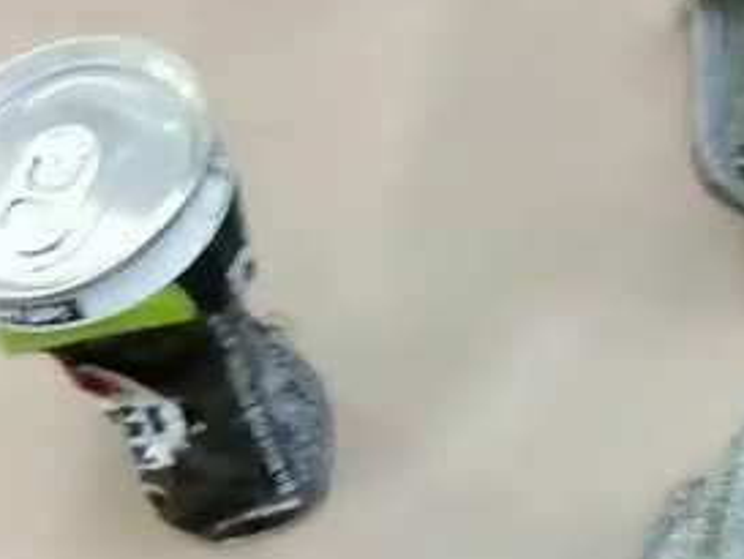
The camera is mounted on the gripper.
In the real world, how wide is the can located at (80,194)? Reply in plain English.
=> To grasp the can located at (80,194), the gripper must open about 1.7 inches.
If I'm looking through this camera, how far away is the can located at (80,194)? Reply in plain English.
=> The can located at (80,194) sits 6.1 inches from the camera.
